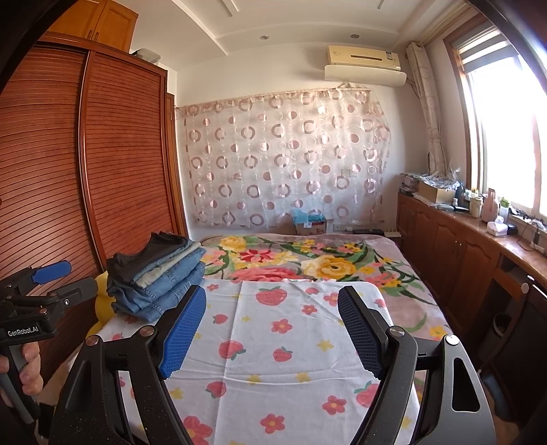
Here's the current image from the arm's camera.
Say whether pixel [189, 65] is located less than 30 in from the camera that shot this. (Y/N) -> N
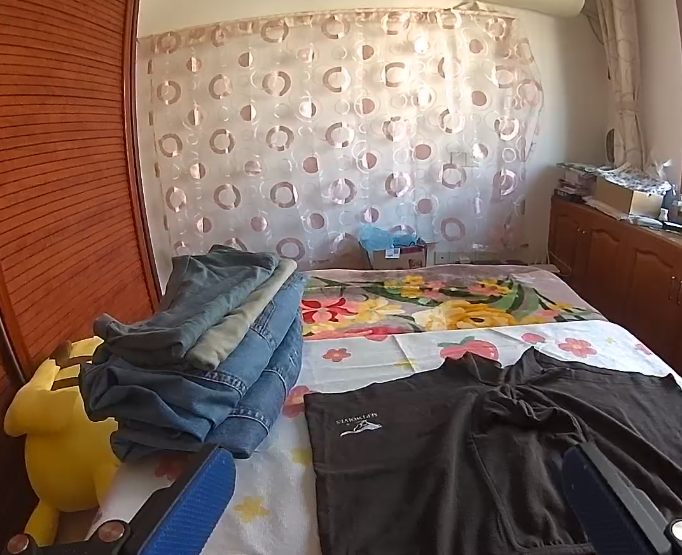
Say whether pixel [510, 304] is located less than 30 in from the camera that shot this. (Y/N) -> N
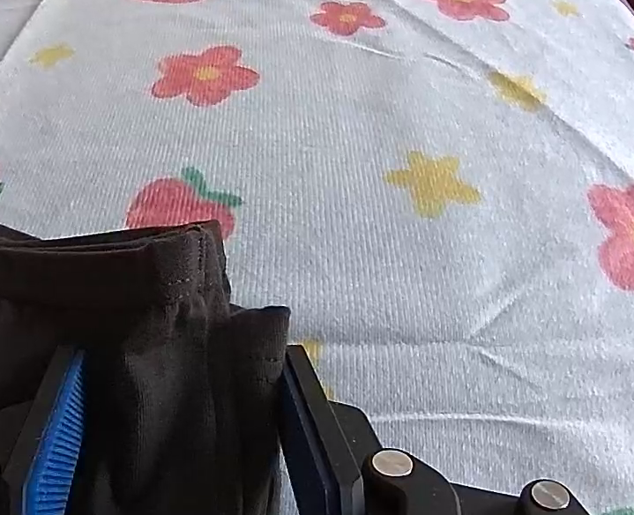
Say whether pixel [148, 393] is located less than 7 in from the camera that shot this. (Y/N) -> Y
